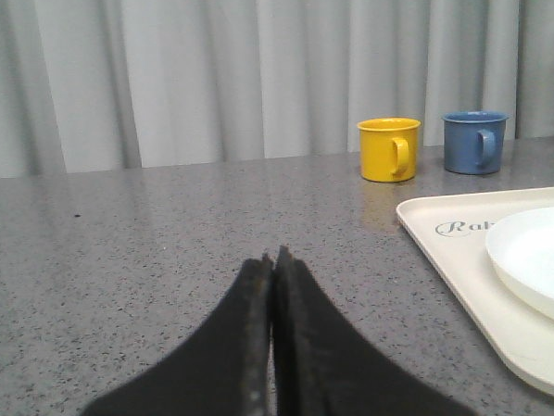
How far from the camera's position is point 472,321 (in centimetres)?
28.0

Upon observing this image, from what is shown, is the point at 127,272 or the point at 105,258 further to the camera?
the point at 105,258

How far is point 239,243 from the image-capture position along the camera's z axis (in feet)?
1.37

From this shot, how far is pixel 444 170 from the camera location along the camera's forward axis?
1.934ft

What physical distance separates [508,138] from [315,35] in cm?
34.3

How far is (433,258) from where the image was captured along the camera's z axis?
1.113 ft

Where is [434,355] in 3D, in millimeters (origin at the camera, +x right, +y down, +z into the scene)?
(86, 80, 254)

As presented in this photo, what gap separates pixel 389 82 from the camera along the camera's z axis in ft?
2.28

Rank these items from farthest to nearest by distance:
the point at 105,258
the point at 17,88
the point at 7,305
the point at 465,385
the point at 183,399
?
the point at 17,88
the point at 105,258
the point at 7,305
the point at 465,385
the point at 183,399

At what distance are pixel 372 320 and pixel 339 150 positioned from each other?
475 millimetres

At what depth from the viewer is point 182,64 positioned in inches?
26.35

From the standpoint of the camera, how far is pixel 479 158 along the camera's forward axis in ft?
1.79

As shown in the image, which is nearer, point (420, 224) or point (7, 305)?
point (7, 305)

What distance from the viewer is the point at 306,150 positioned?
2.378ft

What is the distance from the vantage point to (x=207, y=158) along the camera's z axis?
2.361 feet

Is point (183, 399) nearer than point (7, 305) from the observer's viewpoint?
Yes

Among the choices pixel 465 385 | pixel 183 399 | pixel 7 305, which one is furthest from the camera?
pixel 7 305

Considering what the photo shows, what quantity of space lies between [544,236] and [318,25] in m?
0.45

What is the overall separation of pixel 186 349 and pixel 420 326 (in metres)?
0.23

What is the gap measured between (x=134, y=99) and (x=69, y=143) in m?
0.12

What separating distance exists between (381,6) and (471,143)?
257 mm

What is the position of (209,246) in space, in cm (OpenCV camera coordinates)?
(-6.1, 3.5, 41.5)

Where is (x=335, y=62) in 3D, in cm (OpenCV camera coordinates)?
(9.0, -22.2, 68.5)
